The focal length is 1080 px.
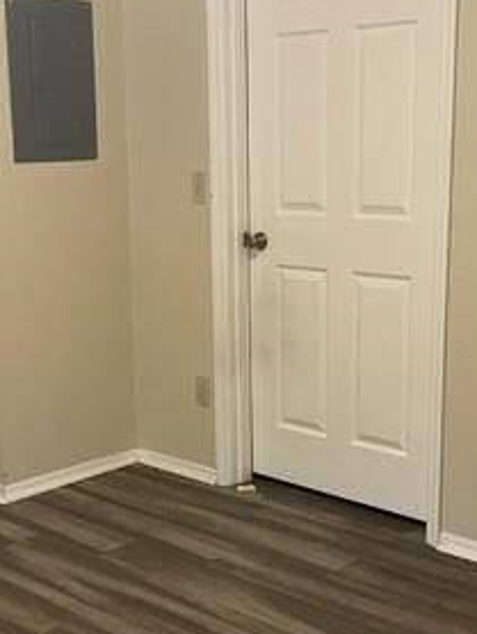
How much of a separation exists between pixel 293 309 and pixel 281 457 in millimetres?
571

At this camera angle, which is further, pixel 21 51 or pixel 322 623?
pixel 21 51

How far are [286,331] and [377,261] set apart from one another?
0.49 metres

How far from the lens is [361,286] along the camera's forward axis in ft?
11.9

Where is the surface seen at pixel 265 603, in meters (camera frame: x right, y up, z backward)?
(0.08, -0.82, -3.06)

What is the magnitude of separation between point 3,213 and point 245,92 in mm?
939

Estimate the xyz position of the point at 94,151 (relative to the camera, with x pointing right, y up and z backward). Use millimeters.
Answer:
(-532, 609, -4020)

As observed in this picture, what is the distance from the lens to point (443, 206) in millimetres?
3213

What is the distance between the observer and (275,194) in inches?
150

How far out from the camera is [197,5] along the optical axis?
379 centimetres

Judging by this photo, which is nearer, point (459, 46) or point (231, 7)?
point (459, 46)

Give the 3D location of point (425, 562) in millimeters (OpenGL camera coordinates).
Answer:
(578, -759, -3313)

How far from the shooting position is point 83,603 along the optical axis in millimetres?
3072

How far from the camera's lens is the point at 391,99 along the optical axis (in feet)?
11.2

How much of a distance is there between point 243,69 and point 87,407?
1.38 meters

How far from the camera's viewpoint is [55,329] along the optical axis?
397cm

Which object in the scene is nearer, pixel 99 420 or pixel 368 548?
pixel 368 548

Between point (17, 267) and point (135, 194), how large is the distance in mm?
585

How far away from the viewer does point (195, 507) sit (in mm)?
3827

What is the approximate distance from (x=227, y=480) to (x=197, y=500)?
18cm

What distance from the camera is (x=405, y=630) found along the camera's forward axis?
2883 mm
